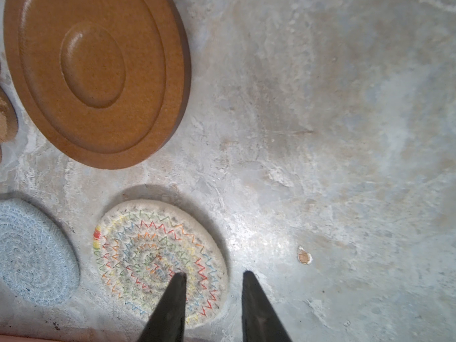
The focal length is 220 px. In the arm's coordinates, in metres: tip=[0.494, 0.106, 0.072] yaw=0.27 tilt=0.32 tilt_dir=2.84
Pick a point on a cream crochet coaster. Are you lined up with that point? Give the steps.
Cream crochet coaster: pixel (150, 254)
Spot straight below the gripper: (228, 218)
Gap right in the picture ≈ -0.054 m
Gap up in the picture ≈ -0.032 m
Picture right, in the arm's axes = (cos(yaw), sin(yaw)) = (cos(0.27), sin(0.27)) = (0.964, 0.267)
Picture up, in the arm's axes = (-sin(yaw), cos(yaw)) = (-0.267, 0.964)
Move = gap right * picture right + gap up * picture up = -0.054 * (0.964, 0.267) + (-0.032) * (-0.267, 0.964) = (-0.044, -0.045) m
Goal = tip + move = (0.494, 0.106) + (-0.044, -0.045) = (0.450, 0.061) m
Length of the move = sqrt((-0.044)^2 + (-0.045)^2) = 0.063 m
Lined up (within 0.02 m)? 0.063 >= 0.02, so no
